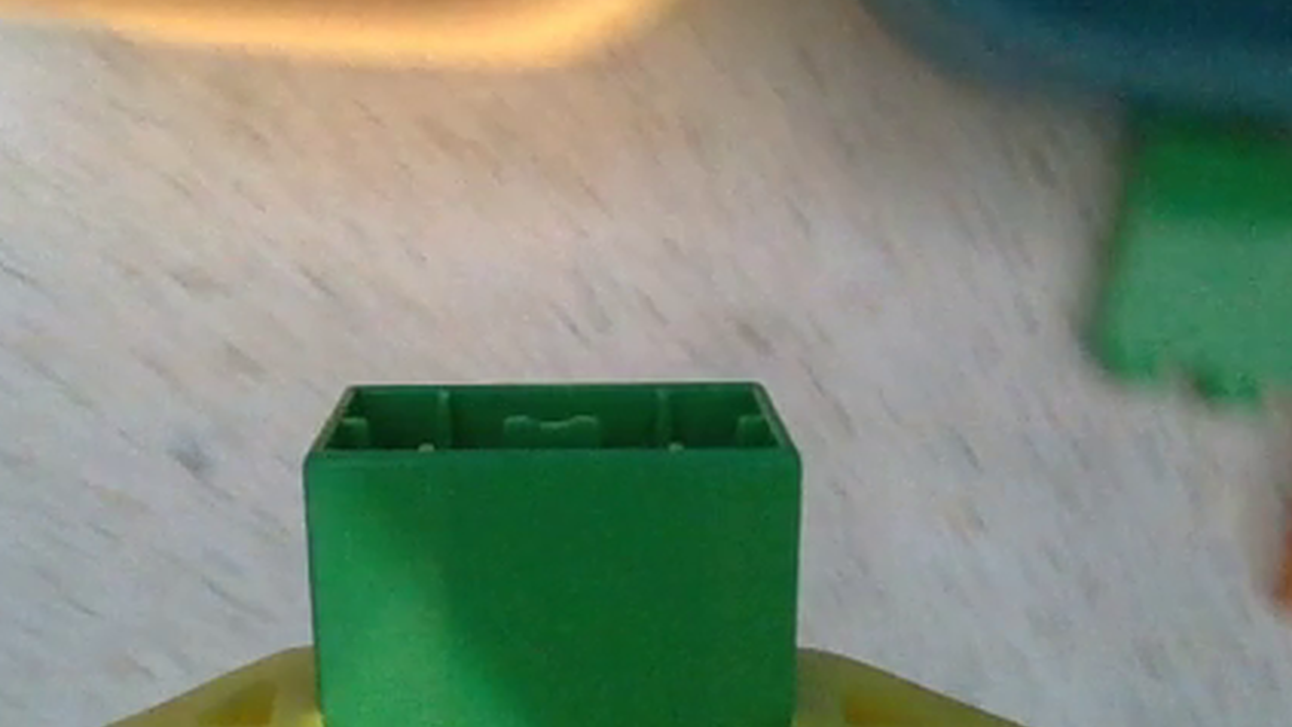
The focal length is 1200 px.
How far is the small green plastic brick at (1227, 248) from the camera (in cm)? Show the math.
Actual size: about 4.3 cm
Endpoints: (1197, 386), (1254, 129)
Size in the image = sqrt((1254 - 1197)^2 + (386 - 129)^2) = 263 px
Distance = focal length * actual size / size in the image = 1200 * 4.3 / 263 = 19.6 cm
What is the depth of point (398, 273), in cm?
22.8
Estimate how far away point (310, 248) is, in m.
0.231
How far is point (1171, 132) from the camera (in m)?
0.197
